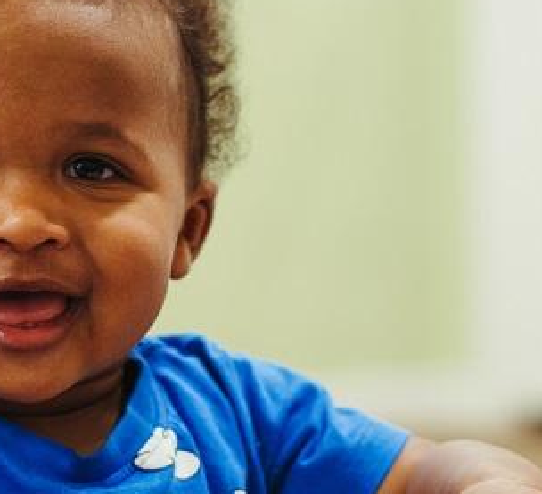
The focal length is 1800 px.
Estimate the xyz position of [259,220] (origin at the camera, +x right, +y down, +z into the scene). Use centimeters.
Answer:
(-2, -5, 339)

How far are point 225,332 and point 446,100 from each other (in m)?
0.68

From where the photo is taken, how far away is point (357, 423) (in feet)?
2.74

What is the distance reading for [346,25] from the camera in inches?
137

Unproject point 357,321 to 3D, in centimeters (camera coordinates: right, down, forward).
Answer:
(17, 15, 353)

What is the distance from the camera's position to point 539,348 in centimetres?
348

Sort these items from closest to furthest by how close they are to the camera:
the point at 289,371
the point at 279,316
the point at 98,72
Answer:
1. the point at 98,72
2. the point at 289,371
3. the point at 279,316

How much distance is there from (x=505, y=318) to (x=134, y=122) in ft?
9.45

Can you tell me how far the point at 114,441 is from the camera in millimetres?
728

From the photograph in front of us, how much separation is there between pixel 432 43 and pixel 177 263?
2841mm

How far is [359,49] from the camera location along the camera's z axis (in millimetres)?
3508

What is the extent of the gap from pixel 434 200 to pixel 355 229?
0.66 ft

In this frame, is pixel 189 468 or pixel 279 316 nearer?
pixel 189 468

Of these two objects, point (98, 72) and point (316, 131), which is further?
point (316, 131)

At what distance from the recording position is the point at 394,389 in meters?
3.56

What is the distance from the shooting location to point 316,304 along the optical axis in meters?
3.47

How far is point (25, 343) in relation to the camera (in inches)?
27.1

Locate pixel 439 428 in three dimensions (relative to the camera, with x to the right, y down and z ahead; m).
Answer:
(0.31, 0.34, 3.36)

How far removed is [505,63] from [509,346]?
55cm

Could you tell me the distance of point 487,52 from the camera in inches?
141

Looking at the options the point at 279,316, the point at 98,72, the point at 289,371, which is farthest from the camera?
the point at 279,316

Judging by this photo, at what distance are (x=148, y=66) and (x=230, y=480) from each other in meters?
0.18
